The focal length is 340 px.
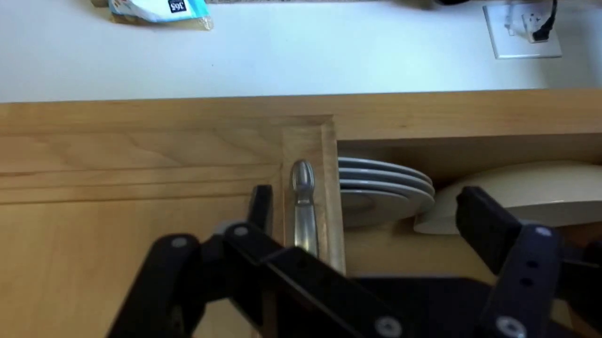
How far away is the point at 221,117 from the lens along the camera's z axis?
274 mm

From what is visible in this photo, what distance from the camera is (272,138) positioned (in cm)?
24.5

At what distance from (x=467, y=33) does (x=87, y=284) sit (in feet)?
2.441

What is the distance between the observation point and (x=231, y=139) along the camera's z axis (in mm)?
245

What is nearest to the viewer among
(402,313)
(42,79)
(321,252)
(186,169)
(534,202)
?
(402,313)

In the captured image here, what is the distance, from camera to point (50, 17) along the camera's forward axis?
664 millimetres

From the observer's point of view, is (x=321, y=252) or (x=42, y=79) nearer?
(x=321, y=252)

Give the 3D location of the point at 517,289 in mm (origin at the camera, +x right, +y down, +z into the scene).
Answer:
(50, 28, 81)

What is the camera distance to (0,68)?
2.084ft

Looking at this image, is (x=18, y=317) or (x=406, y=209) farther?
(x=406, y=209)

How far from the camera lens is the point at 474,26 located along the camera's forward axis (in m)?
0.692

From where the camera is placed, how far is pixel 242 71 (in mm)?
653

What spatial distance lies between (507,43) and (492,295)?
75.6 cm

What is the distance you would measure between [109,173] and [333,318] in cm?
22.1

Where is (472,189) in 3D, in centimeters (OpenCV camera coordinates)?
(7.4, 0.9, 15.1)

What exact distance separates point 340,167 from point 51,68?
64.6cm

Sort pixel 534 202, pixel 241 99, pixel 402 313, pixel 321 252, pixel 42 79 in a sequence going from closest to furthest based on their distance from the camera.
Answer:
pixel 402 313 → pixel 321 252 → pixel 241 99 → pixel 534 202 → pixel 42 79

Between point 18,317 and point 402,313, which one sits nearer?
point 402,313

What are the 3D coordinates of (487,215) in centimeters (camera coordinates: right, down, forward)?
(7.2, 1.8, 13.5)

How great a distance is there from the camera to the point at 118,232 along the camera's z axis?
9.26 inches

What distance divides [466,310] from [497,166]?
305 mm

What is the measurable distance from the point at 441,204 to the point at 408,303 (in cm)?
31.6

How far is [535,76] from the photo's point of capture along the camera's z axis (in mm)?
669
